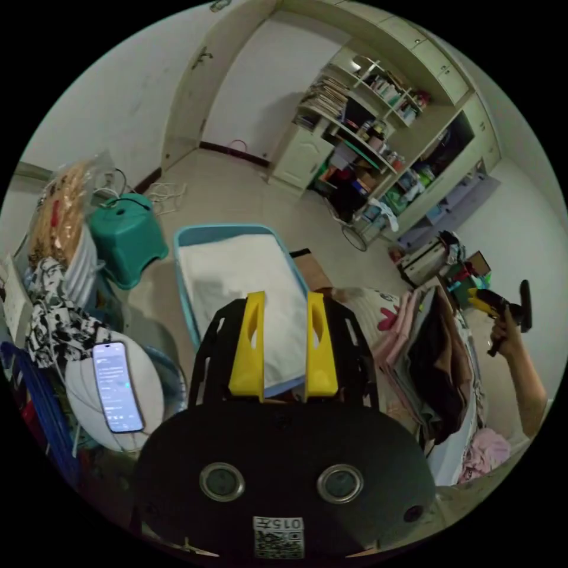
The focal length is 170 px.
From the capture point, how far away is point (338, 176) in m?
2.372

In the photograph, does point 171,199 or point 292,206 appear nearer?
point 171,199

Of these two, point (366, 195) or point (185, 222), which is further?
point (366, 195)

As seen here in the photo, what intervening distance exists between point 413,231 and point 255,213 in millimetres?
3590

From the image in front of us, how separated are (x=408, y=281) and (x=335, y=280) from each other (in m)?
2.236

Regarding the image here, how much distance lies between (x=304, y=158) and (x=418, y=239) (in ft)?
9.736

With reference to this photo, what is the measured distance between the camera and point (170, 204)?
1.286 m

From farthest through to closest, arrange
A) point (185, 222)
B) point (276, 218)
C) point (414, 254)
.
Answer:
point (414, 254), point (276, 218), point (185, 222)

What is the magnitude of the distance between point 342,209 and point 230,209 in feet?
6.133

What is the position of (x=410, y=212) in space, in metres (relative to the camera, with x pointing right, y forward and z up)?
(2.347, 2.408, 1.443)

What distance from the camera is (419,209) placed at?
2.296 metres

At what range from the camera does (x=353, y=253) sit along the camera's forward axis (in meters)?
2.284

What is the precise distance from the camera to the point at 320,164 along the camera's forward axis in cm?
187.8

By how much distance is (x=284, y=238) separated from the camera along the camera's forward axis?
5.745ft

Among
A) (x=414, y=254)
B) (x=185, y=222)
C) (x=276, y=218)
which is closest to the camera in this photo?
(x=185, y=222)

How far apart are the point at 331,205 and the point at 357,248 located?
38.64 inches

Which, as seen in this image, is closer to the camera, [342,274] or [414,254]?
[342,274]

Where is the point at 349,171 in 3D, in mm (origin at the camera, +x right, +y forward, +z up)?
(1089, 2276, 1986)

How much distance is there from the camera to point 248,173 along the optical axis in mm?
2137

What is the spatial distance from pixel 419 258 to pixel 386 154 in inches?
77.28

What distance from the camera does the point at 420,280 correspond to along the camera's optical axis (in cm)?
270.7

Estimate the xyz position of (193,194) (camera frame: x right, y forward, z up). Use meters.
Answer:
(-1.002, 1.468, 1.031)

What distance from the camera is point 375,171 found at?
6.815ft
